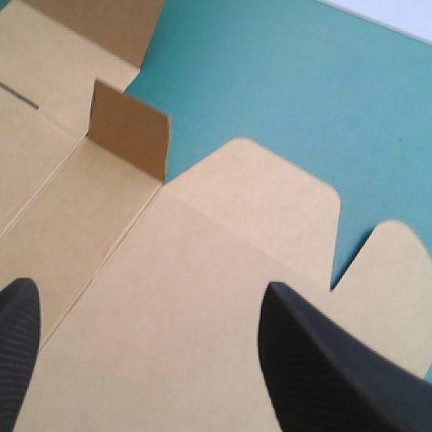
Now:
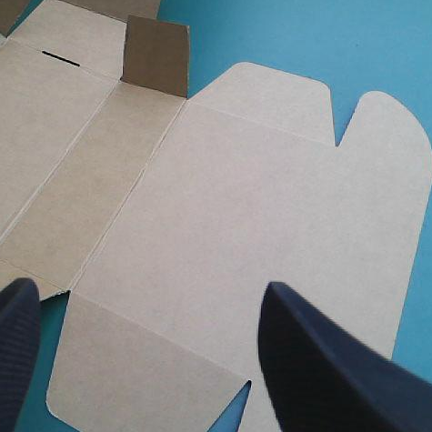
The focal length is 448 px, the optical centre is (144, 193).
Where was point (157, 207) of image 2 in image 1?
[101, 343]
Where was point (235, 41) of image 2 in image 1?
[238, 104]
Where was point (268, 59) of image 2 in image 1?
[275, 140]
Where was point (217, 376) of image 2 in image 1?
out of view
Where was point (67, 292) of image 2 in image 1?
out of view
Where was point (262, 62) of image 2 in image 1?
[266, 143]
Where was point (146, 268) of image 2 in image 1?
out of view
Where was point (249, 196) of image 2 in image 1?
[213, 345]
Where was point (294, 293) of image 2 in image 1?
on the gripper
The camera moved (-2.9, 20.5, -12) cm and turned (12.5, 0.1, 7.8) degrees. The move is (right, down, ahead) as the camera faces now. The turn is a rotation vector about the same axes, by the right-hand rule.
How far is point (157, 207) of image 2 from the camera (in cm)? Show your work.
In image 1: (101, 343)
Lens distortion: small
Without the rotation = (101, 343) rotated by (-12.5, -0.1, -7.8) degrees = (126, 467)
Parallax in y = 467 − 207 = 260 px
Pixels from centre = 467 − 193 = 274 px
Depth = (focal length × move down − pixels from centre × move ahead) ÷ parallax = (448 × 20.5 − 274 × (-12)) ÷ 260 = (9184 − (-3288)) ÷ 260 = 12472 ÷ 260 = 48.0 cm
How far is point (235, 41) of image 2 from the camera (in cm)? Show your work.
In image 1: (238, 104)
Lens distortion: small
Without the rotation = (238, 104) rotated by (-12.5, -0.1, -7.8) degrees = (229, 191)
Parallax in y = 191 − 41 = 150 px
Pixels from centre = 191 − 193 = -2 px
Depth = (focal length × move down − pixels from centre × move ahead) ÷ parallax = (448 × 20.5 − (-2) × (-12)) ÷ 150 = (9184 − 24) ÷ 150 = 9160 ÷ 150 = 61.1 cm
